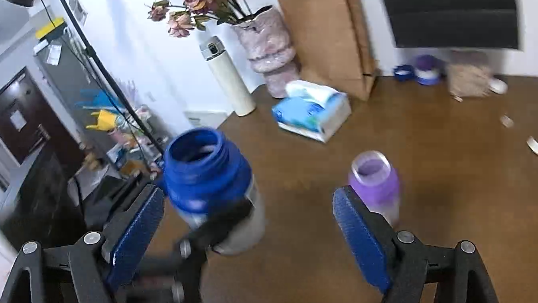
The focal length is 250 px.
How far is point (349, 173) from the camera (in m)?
0.365
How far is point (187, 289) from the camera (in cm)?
10.0
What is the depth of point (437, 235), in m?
0.205
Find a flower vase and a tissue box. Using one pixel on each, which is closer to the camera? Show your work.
Flower vase: at (264, 36), depth ≈ 56.9 cm
Tissue box: at (300, 115), depth ≈ 46.8 cm
Comparison: 46.8 < 56.9
Answer: tissue box
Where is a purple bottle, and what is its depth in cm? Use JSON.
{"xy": [373, 179], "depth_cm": 22.9}
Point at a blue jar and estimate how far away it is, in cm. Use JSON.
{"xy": [207, 173], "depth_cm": 13.7}
